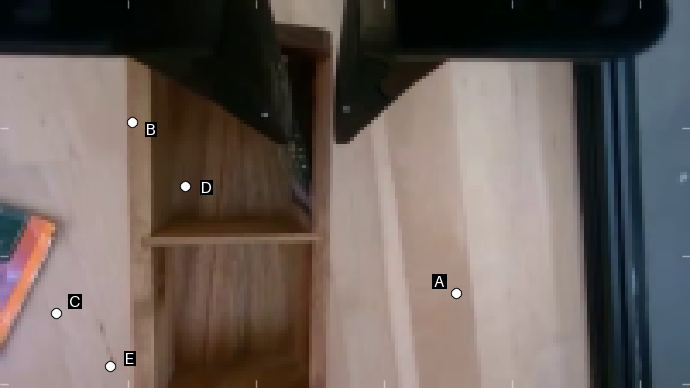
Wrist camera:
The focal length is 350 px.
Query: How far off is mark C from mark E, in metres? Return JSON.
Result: {"result_m": 0.038}
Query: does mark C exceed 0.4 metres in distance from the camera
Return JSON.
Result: {"result": false}
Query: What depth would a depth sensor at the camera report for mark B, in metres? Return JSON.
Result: {"result_m": 0.128}
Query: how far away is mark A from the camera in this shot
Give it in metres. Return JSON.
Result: {"result_m": 0.234}
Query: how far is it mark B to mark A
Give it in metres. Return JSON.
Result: {"result_m": 0.210}
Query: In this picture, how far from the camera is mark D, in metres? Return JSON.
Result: {"result_m": 0.171}
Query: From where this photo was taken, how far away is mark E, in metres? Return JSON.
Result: {"result_m": 0.179}
